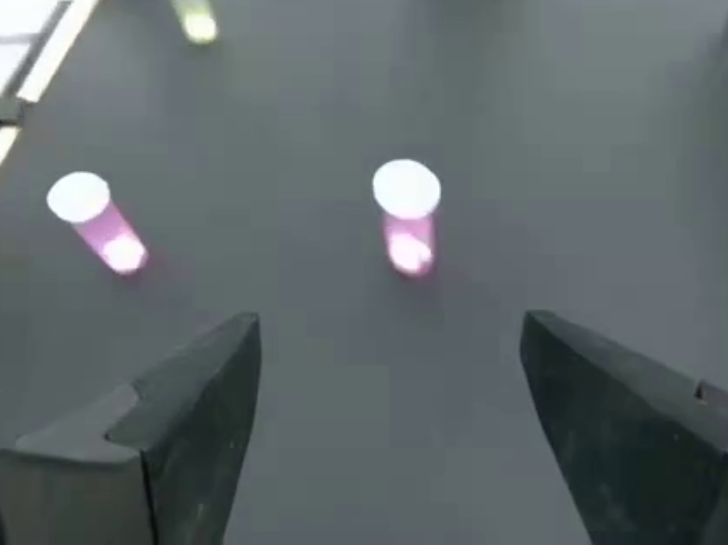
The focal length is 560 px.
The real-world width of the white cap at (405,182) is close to 3 centimeters.
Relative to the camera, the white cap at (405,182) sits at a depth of 25 centimeters.
